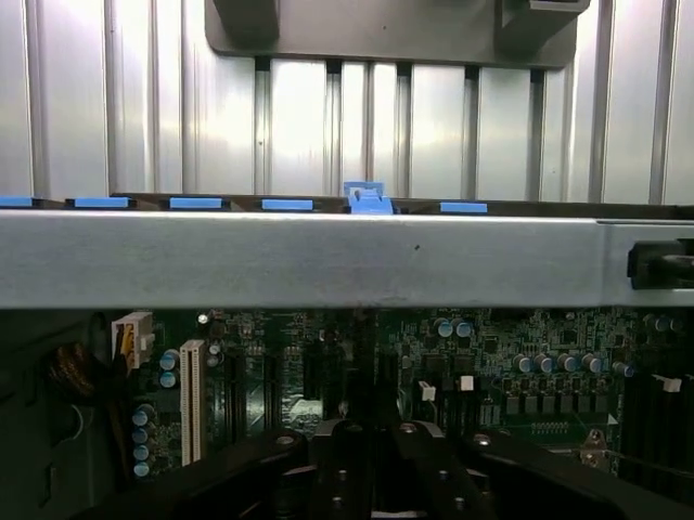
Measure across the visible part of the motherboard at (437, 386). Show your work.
Physical size ≈ 27.4 cm
Edge pixels: (133, 395), (624, 381)
Apparent size = √((624 − 133)² + (395 − 381)²) = 491 px
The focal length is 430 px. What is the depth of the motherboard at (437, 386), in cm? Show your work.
Depth = focal length × physical size ÷ apparent size = 430 × 27.4 ÷ 491 = 24.0 cm
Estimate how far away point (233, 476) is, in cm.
8.6
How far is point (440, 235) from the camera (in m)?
0.077
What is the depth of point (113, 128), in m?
0.232
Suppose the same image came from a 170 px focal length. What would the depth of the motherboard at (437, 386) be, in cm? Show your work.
Depth = focal length × physical size ÷ apparent size = 170 × 27.4 ÷ 491 = 9.5 cm
